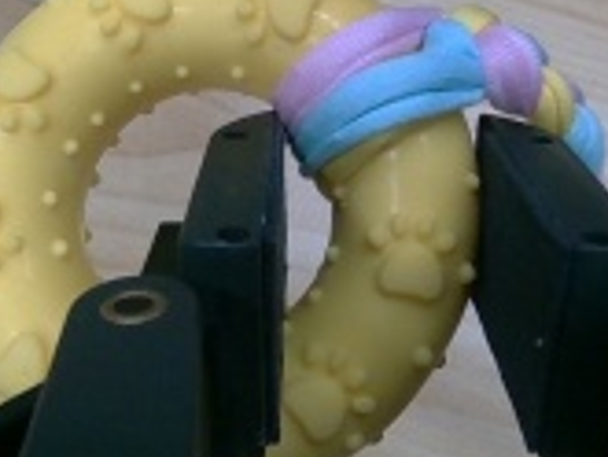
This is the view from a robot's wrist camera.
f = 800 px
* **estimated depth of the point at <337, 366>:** 95 mm.
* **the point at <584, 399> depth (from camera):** 78 mm.
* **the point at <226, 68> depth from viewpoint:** 102 mm.
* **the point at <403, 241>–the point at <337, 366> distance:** 16 mm.
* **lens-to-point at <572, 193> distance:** 81 mm.
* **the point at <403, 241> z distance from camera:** 93 mm.
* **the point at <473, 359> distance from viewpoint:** 205 mm.
